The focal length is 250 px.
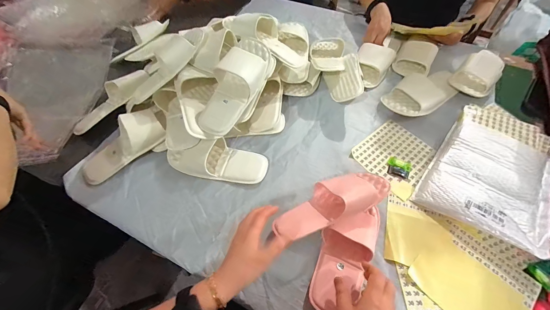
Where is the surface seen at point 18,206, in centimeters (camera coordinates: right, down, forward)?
(-51.8, 10.4, 49.9)

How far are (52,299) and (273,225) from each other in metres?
0.612

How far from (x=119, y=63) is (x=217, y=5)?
0.527 meters

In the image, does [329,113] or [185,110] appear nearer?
[185,110]

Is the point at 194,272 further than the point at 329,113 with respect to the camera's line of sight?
No

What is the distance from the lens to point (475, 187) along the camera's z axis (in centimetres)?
51.1

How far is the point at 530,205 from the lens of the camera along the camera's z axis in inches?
19.07

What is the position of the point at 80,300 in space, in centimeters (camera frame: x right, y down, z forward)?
(-52.0, 38.7, 66.0)

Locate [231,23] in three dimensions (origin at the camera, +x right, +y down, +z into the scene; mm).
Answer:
(-108, -327, 614)

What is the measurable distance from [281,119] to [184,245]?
0.363 metres

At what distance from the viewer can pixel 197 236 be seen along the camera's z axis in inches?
19.25

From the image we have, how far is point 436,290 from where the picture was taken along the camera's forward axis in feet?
1.407

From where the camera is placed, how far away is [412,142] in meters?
0.602

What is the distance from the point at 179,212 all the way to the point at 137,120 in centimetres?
23.5

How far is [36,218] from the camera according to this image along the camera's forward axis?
53.6 centimetres

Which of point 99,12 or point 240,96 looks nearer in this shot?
point 240,96

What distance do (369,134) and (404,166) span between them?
0.109 meters

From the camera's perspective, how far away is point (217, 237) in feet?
1.586

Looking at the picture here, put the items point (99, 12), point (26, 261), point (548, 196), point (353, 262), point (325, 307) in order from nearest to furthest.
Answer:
point (325, 307)
point (353, 262)
point (548, 196)
point (26, 261)
point (99, 12)

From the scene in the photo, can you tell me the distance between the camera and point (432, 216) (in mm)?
502

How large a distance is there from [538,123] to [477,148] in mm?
251

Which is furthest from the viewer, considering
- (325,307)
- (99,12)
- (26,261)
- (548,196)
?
(99,12)

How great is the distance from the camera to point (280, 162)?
1.872ft
